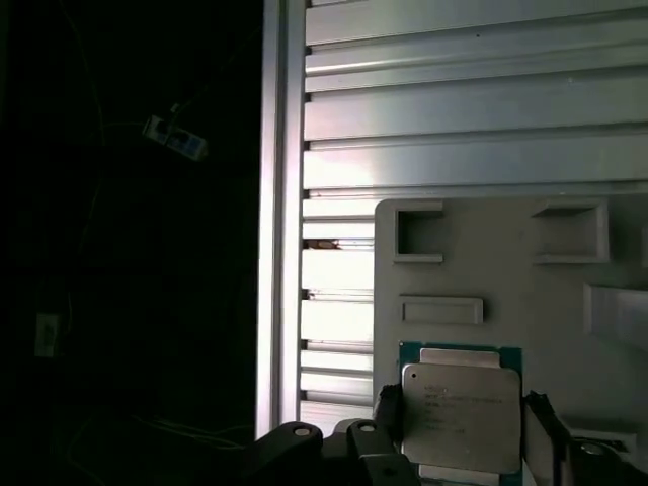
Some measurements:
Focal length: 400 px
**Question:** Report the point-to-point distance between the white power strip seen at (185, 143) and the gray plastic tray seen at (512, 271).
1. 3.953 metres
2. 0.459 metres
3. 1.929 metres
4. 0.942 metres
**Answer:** 4.

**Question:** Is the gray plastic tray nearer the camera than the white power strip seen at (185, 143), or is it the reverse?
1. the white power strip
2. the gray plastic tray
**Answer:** 2.

